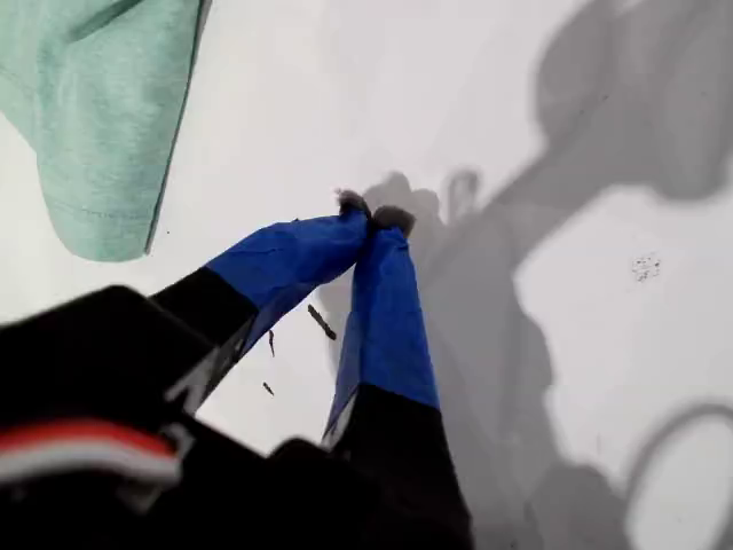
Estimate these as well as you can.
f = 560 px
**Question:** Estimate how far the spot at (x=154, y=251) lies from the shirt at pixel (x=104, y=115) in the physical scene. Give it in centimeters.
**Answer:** 6.4 centimeters

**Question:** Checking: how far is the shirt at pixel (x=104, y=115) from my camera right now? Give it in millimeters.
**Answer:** 226 millimeters

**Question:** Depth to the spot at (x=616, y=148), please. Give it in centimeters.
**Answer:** 14.2 centimeters

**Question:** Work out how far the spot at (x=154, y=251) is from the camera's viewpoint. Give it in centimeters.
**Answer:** 26.1 centimeters

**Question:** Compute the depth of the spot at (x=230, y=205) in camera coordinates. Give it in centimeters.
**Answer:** 22.3 centimeters

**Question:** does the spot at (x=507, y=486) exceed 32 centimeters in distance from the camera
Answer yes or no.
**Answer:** no

